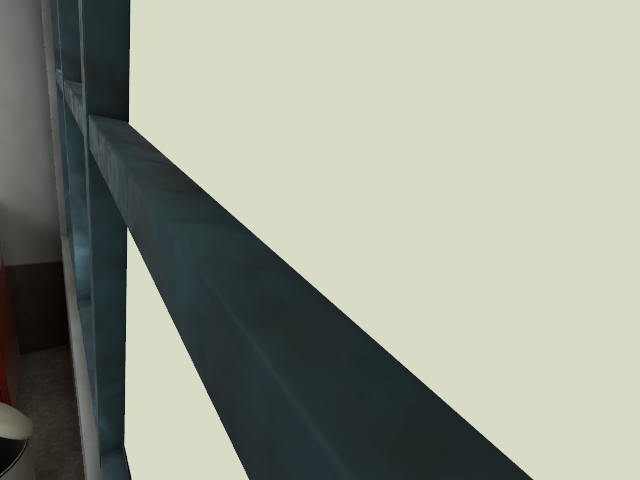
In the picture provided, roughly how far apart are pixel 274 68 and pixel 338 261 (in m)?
0.093

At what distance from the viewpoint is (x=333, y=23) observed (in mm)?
98

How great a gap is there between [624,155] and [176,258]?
131 millimetres

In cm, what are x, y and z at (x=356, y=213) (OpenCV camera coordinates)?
(1.3, -0.9, 9.6)

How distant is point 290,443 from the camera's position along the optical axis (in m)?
0.060

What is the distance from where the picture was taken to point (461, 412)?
0.074 m

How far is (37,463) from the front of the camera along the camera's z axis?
1.192 meters

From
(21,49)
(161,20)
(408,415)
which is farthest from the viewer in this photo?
(21,49)

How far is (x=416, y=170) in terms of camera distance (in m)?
0.079

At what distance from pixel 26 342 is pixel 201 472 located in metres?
2.106

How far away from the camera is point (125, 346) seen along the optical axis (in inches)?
18.31

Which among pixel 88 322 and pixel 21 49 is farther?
pixel 21 49

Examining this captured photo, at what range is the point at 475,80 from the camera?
0.220ft

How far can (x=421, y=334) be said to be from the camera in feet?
0.267

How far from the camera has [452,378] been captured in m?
0.076

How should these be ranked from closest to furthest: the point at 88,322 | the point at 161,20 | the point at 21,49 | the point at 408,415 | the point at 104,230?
the point at 408,415
the point at 161,20
the point at 104,230
the point at 88,322
the point at 21,49

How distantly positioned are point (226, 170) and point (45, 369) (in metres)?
2.177

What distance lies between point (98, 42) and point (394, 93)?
36.6 centimetres

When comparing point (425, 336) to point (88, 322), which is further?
point (88, 322)

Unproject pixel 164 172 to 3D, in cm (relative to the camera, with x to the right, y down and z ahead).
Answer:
(-10.5, -4.5, 18.5)

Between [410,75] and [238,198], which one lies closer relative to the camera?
[410,75]

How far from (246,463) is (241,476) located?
0.139m

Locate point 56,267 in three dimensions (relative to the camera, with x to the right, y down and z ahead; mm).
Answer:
(-1445, 151, 1505)
